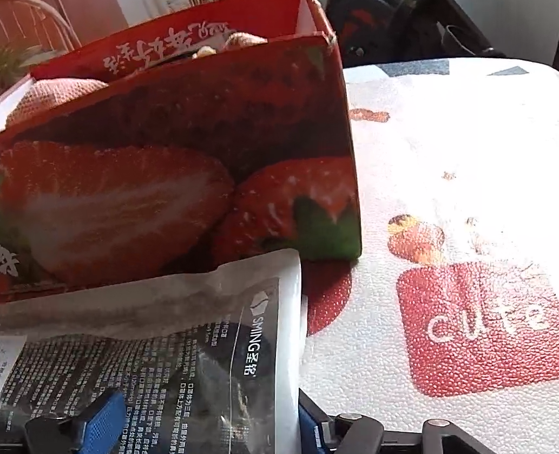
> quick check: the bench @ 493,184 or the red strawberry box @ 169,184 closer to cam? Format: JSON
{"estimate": "red strawberry box"}
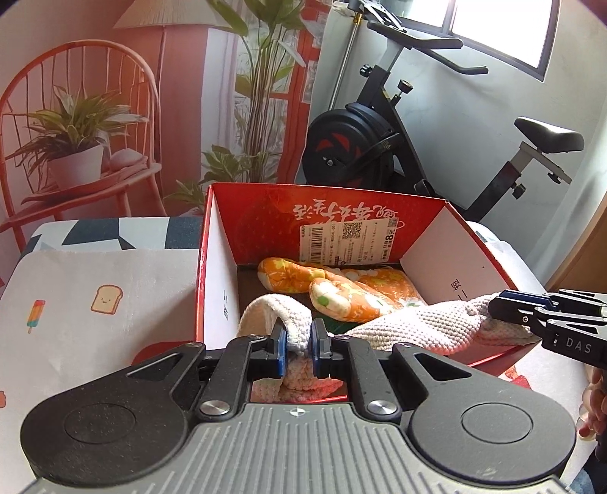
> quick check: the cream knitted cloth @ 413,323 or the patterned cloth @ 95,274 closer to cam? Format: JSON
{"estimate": "cream knitted cloth"}
